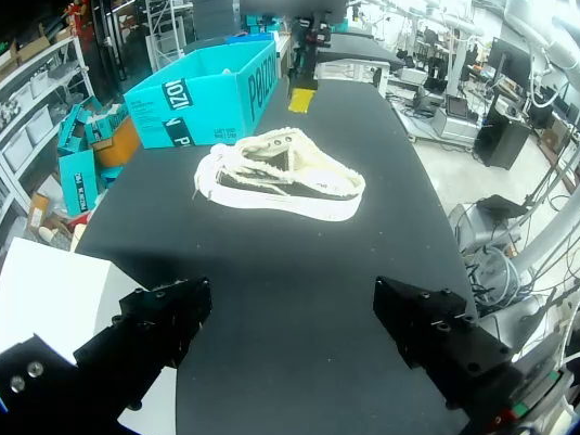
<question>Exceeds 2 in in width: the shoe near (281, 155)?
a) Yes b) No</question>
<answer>a) Yes</answer>
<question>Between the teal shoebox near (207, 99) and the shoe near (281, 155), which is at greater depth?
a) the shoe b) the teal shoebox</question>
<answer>b) the teal shoebox</answer>
